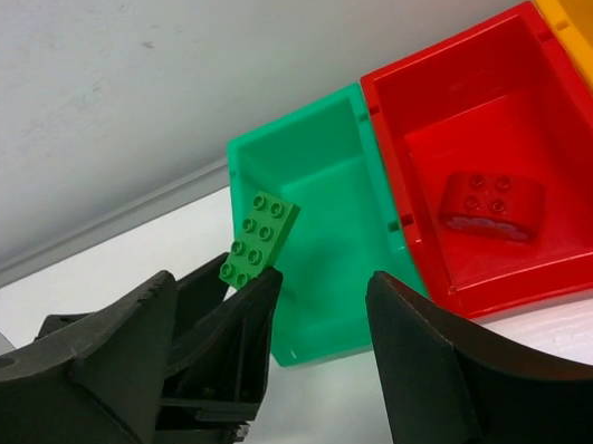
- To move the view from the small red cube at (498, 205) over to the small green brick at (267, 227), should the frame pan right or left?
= left
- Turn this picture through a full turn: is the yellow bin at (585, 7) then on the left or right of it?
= right
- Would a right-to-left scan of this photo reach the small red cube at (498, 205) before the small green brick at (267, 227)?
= yes
